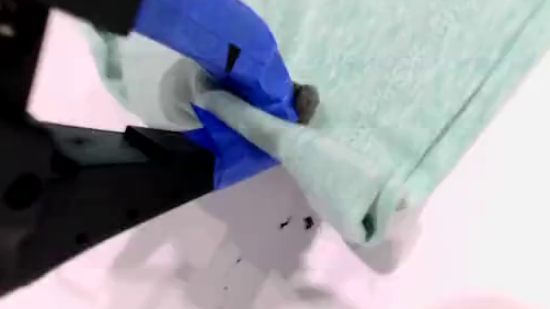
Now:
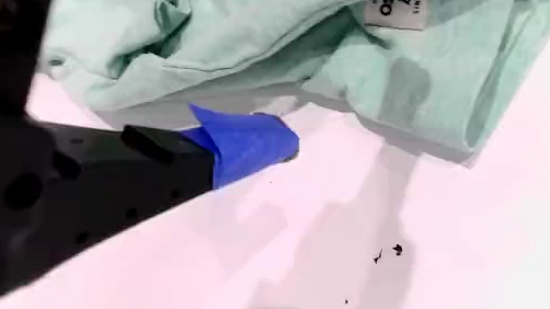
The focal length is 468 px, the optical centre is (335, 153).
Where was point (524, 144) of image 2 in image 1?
[477, 196]
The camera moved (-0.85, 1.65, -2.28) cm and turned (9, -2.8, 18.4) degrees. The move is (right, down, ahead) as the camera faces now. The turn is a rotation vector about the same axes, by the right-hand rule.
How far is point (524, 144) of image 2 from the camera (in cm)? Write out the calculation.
In image 1: (477, 196)
Lens distortion: small
With the camera's turn undone = (477, 196) rotated by (-9, 2.8, -18.4) degrees = (524, 219)
Shift in y = 219 − 144 = 75 px
Pixels from centre = 219 − 153 = 66 px
Depth = (focal length × move down − pixels from centre × move ahead) / shift = (468 × 1.65 − 66 × (-2.28)) / 75 = (772.2 − (-150.48)) / 75 = 922.68 / 75 = 12.3 cm
